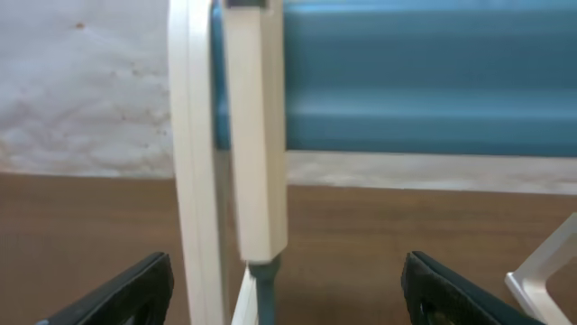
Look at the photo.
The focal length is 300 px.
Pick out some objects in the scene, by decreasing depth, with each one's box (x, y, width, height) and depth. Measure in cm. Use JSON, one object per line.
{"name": "white curved bracket", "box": [505, 213, 72, 112], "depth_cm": 28.4}
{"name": "white curved bracket", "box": [168, 0, 62, 325], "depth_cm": 15.4}

